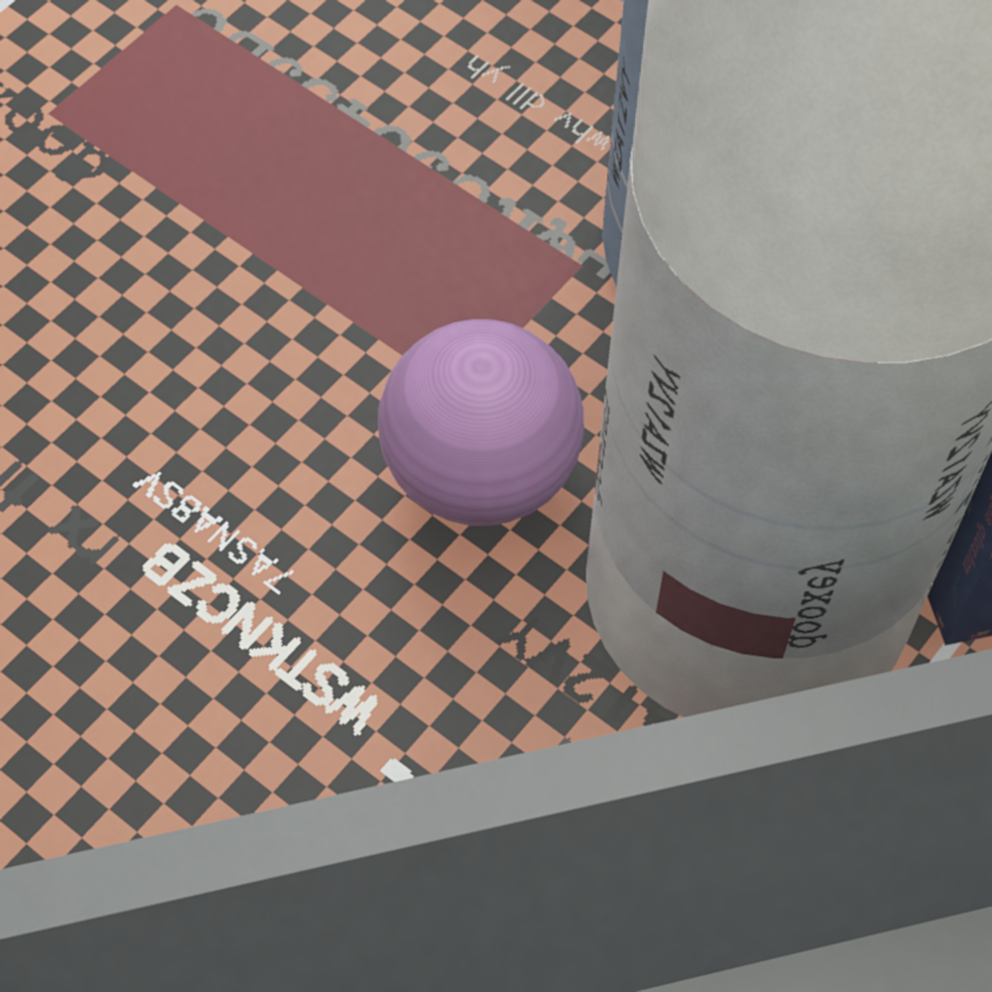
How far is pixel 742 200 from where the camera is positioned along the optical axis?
295 mm

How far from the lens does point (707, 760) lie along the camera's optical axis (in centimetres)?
31.5

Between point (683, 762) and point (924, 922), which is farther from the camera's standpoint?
point (924, 922)

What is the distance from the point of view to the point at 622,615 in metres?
0.43

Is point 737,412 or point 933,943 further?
point 933,943

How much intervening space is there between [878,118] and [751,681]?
0.566ft

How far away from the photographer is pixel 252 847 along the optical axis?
1.008 feet

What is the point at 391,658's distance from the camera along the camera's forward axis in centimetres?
45.5

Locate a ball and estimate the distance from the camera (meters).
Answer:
(480,423), 0.435 meters

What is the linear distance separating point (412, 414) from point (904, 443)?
13.3 cm

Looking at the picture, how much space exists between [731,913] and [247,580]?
0.14 meters

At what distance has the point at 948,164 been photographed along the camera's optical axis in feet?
0.92

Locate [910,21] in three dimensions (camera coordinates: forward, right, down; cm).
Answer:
(26.7, 5.5, -6.3)

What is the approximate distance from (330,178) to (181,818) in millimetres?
177

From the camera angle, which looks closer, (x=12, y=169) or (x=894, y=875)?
(x=894, y=875)

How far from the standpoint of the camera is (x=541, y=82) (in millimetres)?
539

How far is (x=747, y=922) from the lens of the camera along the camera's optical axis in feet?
1.28

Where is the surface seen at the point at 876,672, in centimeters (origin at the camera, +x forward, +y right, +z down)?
(43.8, 8.3, 3.8)
